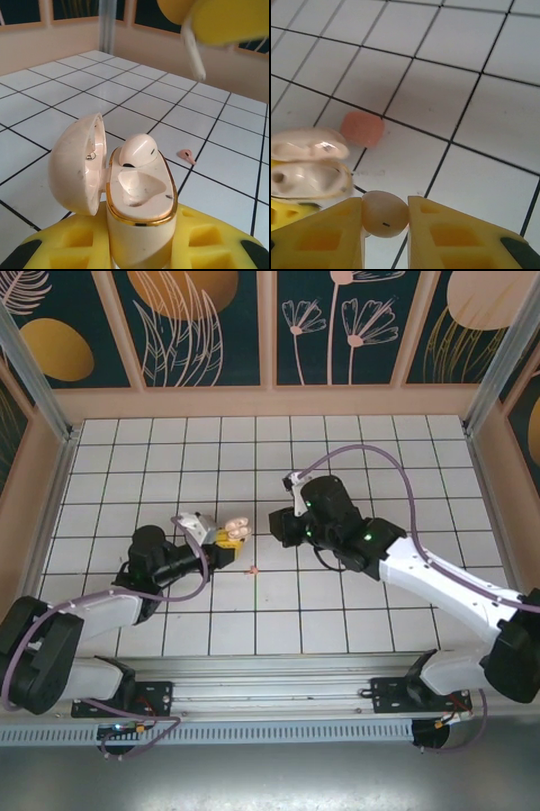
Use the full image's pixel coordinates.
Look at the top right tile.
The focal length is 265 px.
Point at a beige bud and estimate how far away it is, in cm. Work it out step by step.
Pixel: (384, 211)
Endpoints: (384, 191), (385, 237)
Size in pixels = √((385 − 384)² + (237 − 191)²) = 46 px
Real size ≈ 1.4 cm
Depth = focal length × real size ÷ size in pixels = 265 × 1.4 ÷ 46 = 8.1 cm
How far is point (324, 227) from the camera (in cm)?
7.0
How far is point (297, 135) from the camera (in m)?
0.155
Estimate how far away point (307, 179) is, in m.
0.156
